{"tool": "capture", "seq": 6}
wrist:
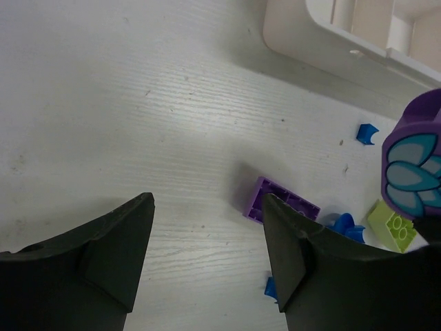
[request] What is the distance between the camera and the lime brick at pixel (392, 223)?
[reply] 26.3 centimeters
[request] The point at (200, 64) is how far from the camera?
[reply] 18.9 centimeters
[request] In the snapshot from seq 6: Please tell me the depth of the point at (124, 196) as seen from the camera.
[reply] 17.5 centimeters
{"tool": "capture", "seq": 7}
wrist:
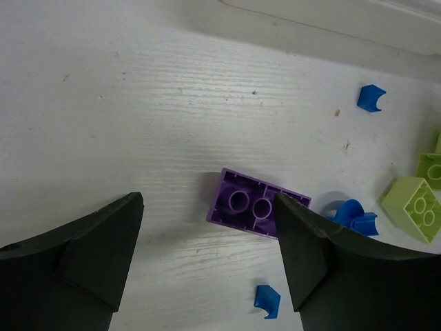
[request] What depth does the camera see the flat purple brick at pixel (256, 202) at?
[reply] 16.1 centimeters
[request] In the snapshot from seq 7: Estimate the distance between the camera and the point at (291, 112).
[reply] 18.8 centimeters
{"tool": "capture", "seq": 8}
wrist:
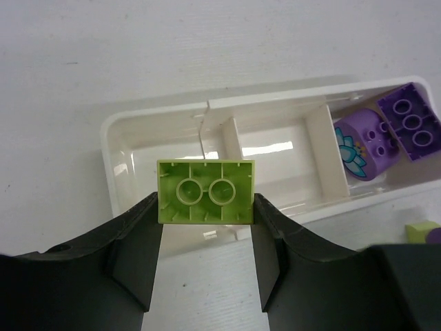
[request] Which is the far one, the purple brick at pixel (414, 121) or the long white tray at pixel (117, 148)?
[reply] The purple brick
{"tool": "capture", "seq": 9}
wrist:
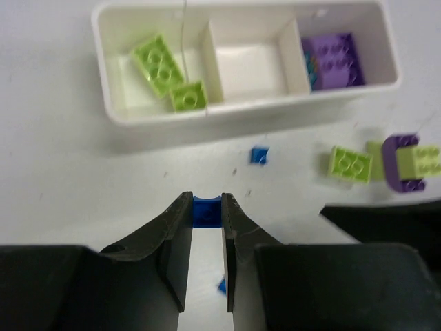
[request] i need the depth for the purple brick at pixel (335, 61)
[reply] 26.7 centimeters
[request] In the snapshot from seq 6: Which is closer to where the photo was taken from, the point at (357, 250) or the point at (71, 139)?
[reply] The point at (357, 250)
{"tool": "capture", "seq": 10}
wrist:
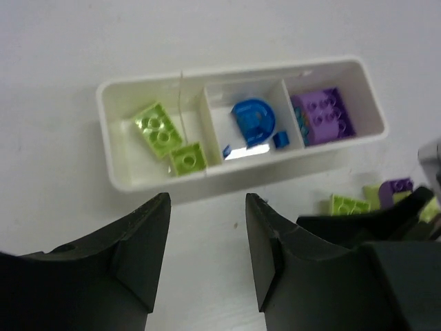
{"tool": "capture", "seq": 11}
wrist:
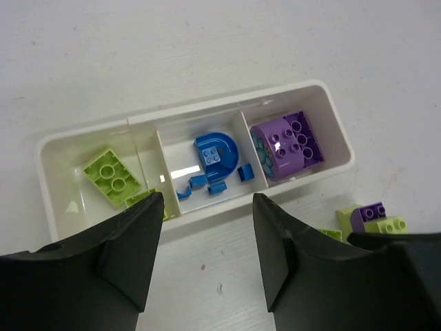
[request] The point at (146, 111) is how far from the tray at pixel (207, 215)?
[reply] 14.3 centimeters
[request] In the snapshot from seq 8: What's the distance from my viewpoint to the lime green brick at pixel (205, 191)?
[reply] 13.6 centimeters
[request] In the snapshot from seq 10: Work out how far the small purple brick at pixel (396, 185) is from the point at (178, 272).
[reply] 24.8 centimeters
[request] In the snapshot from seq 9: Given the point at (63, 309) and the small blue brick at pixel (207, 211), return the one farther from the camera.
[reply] The small blue brick at pixel (207, 211)
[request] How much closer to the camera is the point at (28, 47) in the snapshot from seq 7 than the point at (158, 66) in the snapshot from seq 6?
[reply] 4.4 centimeters
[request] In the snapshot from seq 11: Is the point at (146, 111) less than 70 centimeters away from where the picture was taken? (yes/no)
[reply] Yes
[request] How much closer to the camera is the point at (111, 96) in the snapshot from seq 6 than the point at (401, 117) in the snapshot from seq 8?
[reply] 6.6 centimeters
